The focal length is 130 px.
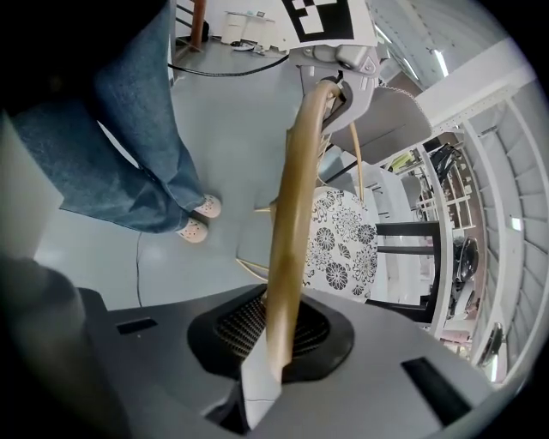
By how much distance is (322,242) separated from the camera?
1.257ft

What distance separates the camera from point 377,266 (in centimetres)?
42.0

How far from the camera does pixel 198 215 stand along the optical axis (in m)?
0.761

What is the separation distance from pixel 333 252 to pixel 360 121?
0.515 metres

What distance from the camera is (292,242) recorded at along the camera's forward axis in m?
0.066

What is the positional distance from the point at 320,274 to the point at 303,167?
0.358 metres

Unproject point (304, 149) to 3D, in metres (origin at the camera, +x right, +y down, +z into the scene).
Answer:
(0.016, -0.039, 0.067)

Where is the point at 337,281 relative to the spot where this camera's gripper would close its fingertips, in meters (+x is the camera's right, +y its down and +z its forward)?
(0.203, 0.144, 0.257)

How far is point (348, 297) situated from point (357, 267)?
0.110m

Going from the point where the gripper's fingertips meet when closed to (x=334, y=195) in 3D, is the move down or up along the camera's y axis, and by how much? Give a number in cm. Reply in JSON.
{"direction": "up", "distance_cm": 12.9}

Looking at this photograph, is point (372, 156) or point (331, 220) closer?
point (331, 220)

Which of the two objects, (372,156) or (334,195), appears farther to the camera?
(372,156)

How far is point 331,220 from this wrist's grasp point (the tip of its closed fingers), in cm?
35.6

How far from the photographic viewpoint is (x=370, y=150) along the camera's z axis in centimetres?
52.9

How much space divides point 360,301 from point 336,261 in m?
0.178

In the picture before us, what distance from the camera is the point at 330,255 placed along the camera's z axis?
0.384 meters

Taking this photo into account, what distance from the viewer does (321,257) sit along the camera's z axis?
1.209 ft

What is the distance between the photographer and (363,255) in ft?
1.396

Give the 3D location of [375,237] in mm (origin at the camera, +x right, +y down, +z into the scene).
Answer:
(402, 72, 445)

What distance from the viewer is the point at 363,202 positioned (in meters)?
0.422

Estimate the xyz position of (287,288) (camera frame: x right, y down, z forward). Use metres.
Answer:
(0.007, 0.038, 0.065)

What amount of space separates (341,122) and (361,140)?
51.4 cm

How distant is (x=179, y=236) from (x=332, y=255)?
83.7cm
